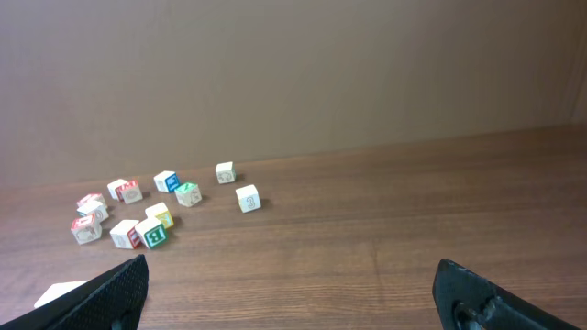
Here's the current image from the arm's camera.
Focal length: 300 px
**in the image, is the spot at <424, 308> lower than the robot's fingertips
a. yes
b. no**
a

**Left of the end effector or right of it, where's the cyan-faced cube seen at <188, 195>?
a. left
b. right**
a

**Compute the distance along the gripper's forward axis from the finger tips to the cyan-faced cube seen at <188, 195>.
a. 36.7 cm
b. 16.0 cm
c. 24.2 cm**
a

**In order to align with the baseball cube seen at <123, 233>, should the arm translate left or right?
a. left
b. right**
a

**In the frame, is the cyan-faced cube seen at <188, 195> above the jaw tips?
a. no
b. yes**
b

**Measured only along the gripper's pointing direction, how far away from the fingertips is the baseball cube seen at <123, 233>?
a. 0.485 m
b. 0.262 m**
b

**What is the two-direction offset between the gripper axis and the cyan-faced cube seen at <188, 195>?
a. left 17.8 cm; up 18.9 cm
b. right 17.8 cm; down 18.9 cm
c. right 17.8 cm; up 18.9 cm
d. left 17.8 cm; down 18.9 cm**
d

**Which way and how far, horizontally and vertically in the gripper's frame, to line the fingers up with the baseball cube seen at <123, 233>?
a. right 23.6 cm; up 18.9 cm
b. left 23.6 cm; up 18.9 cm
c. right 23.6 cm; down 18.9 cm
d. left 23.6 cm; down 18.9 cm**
d

